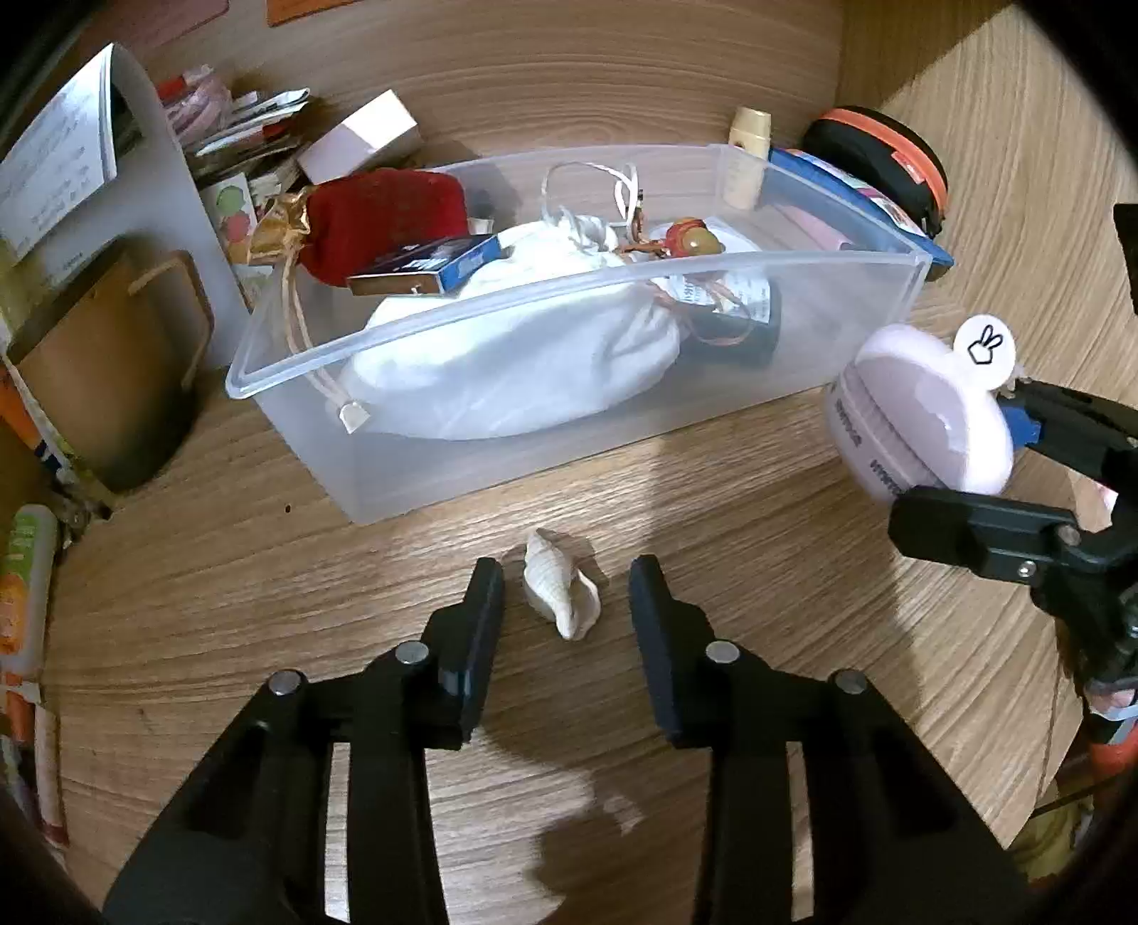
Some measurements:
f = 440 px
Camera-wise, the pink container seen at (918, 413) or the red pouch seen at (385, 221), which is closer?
the pink container
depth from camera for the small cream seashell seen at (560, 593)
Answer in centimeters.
11.2 centimeters
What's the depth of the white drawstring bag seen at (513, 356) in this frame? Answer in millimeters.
110 millimeters
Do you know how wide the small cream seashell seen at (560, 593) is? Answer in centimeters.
1.7 centimeters
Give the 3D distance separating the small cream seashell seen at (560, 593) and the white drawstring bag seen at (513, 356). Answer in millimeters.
63 millimeters
